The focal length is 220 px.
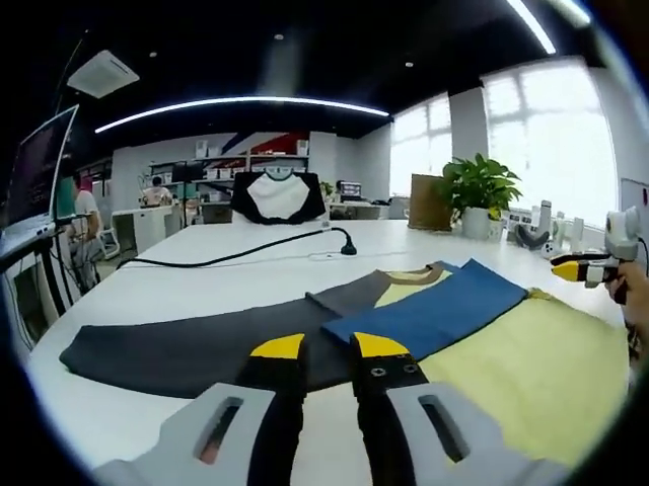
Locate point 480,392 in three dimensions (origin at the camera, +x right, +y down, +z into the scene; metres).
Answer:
(0.114, 0.118, 0.102)

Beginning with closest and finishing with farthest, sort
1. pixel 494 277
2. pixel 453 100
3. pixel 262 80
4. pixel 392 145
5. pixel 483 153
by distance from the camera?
pixel 494 277 < pixel 483 153 < pixel 453 100 < pixel 262 80 < pixel 392 145

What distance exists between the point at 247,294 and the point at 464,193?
0.873 meters

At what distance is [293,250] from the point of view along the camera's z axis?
0.502m

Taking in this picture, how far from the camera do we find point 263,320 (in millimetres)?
213

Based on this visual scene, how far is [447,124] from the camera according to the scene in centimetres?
255.9

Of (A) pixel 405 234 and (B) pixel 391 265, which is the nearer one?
(B) pixel 391 265

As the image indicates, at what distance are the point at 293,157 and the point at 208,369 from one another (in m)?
5.170

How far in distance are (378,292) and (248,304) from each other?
0.176m

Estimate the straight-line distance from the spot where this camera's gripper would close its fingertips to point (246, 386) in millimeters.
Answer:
71

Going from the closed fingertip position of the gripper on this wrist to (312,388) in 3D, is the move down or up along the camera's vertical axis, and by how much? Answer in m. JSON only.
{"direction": "down", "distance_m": 0.058}

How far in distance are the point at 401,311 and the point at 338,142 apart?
560.4 cm

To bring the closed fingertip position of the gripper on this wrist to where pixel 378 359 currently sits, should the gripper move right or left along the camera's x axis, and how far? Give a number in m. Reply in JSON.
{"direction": "right", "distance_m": 0.022}

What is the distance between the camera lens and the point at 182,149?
3986 millimetres

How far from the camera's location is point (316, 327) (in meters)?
0.207

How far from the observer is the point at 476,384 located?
0.366ft

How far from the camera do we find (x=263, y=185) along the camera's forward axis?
1031 mm

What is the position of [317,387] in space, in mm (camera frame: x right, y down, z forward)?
(-10, 108, 129)

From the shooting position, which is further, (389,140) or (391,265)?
(389,140)

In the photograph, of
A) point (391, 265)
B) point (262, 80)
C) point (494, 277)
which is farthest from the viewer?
point (262, 80)

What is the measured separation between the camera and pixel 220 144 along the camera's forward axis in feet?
14.434

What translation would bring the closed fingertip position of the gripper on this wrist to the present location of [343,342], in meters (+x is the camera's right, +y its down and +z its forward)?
(0.013, 0.044, 0.055)

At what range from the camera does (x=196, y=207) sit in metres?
3.698

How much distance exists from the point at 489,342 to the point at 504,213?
0.797m

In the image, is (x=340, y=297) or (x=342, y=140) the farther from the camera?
(x=342, y=140)

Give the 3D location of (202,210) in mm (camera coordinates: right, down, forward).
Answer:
(-3022, -703, 4271)

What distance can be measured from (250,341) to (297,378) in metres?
0.131
